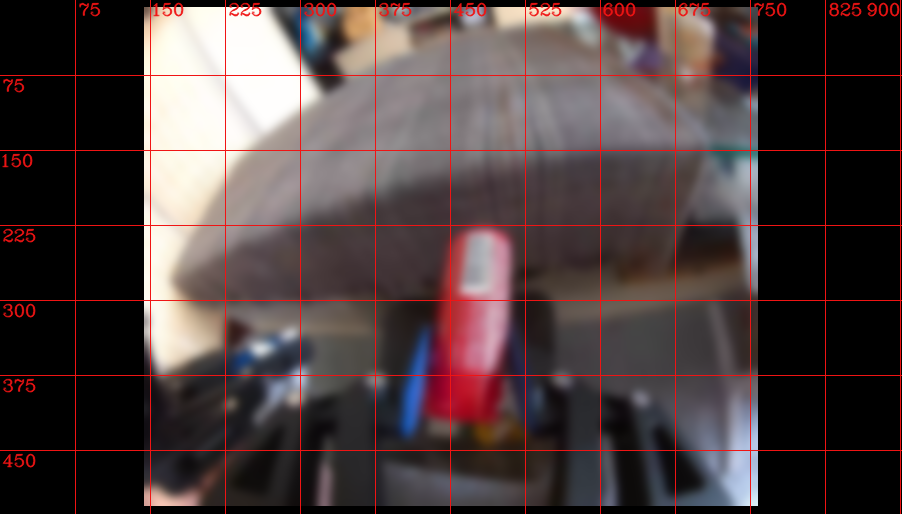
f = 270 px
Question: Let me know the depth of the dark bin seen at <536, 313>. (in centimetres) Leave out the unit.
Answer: 25.5

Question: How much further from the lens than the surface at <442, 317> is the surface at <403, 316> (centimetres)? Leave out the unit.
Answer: 19.0

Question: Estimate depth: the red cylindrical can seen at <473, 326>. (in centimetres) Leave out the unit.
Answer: 10.5

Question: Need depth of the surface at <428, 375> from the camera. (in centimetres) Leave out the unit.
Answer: 10.4

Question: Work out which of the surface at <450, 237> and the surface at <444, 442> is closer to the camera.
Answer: surface at <450, 237>

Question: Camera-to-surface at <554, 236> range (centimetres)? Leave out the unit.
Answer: 20.7

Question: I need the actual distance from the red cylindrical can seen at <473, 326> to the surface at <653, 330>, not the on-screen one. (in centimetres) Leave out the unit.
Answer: 45.6

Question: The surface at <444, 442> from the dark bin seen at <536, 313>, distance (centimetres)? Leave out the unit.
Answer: 24.9

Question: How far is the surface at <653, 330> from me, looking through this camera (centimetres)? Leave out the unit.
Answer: 37.0

